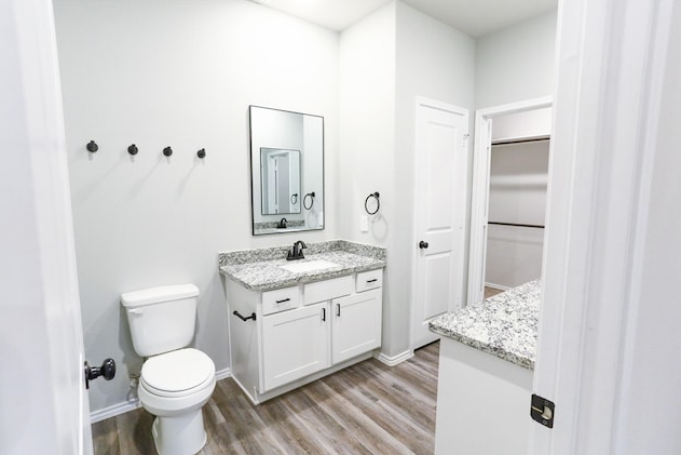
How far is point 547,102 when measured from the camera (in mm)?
2718

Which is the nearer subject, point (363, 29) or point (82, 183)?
point (82, 183)

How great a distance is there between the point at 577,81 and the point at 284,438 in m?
2.08

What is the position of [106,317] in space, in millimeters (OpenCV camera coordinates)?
(-1409, 539, 2044)

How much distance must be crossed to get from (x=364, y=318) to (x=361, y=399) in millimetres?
570

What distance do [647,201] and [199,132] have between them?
7.68 feet

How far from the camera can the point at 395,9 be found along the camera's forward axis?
249 centimetres

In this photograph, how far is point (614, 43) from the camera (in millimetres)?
519

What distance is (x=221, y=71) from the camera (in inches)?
92.6

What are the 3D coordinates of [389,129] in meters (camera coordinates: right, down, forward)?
(0.37, -0.75, 2.61)

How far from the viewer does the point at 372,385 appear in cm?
243

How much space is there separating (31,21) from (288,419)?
2.19m

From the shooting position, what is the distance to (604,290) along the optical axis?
0.56m

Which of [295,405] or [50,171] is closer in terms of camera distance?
[50,171]

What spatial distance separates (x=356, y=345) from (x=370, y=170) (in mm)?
1378

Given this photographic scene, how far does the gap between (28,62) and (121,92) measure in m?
2.09

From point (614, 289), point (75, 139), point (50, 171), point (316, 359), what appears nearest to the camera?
point (50, 171)

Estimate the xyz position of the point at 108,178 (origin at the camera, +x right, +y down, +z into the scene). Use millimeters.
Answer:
(-1364, -286, 2000)

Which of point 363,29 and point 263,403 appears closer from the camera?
point 263,403

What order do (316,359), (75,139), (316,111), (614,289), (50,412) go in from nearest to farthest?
(50,412) → (614,289) → (75,139) → (316,359) → (316,111)

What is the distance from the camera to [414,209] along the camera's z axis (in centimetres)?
279

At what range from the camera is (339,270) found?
2.38m

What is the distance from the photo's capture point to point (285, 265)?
2530mm
